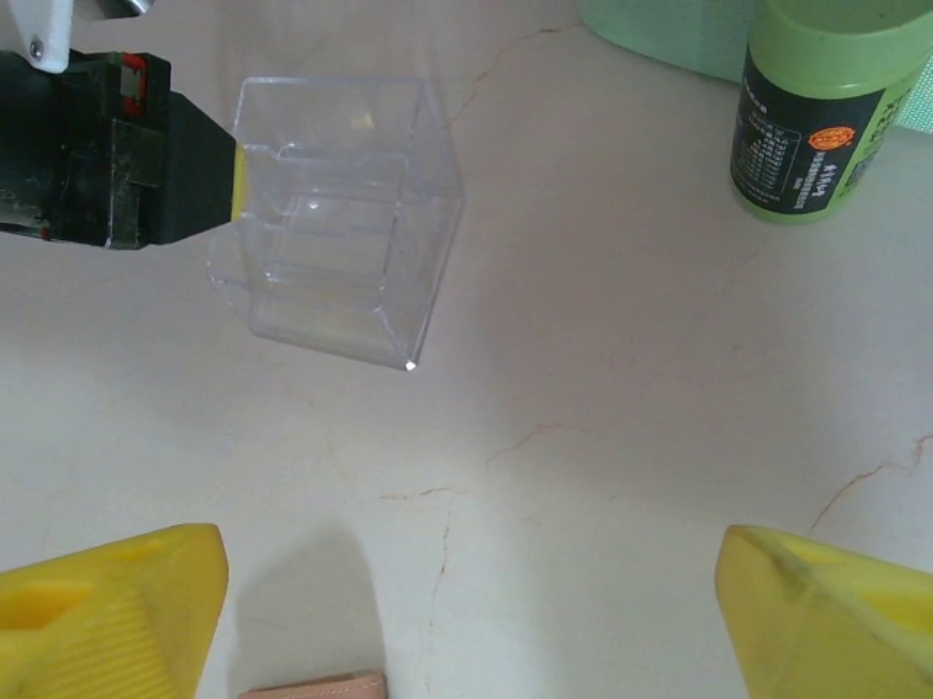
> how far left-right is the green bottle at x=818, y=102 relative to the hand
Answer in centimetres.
It's 10.2 centimetres to the right.
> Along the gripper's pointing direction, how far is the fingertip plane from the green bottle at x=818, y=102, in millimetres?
About 114 millimetres along the axis.
